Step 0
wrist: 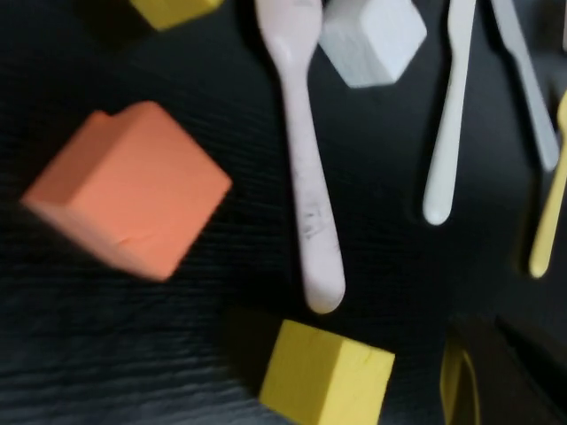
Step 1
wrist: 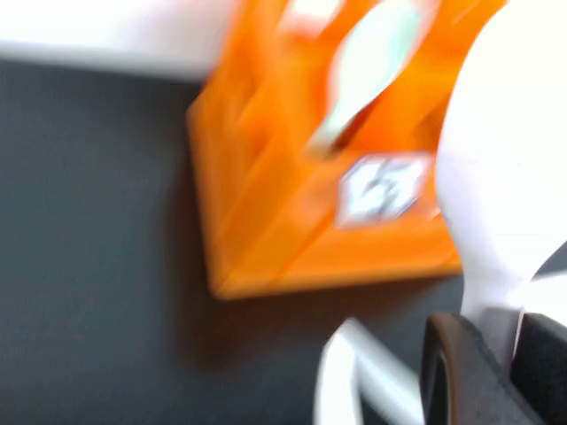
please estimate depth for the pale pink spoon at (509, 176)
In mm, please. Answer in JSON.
{"value_mm": 108}
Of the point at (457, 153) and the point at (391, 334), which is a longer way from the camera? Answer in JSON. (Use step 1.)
{"value": "point at (391, 334)"}
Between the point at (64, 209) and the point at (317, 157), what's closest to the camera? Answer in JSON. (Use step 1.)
{"value": "point at (317, 157)"}
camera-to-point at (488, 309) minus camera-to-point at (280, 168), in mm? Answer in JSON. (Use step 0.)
{"value_mm": 130}
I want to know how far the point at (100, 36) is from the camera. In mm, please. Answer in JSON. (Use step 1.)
{"value_mm": 365}
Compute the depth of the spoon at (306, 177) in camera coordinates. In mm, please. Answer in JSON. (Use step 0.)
{"value_mm": 222}
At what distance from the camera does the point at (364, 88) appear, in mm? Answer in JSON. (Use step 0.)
{"value_mm": 266}
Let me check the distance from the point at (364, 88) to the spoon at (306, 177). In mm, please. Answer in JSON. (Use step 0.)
{"value_mm": 73}
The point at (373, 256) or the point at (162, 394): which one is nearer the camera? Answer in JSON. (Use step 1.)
{"value": "point at (162, 394)"}
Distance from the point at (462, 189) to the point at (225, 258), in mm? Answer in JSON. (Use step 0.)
{"value_mm": 185}
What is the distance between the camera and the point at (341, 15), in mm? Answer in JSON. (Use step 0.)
{"value_mm": 223}
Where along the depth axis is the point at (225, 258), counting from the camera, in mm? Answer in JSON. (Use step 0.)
{"value_mm": 212}
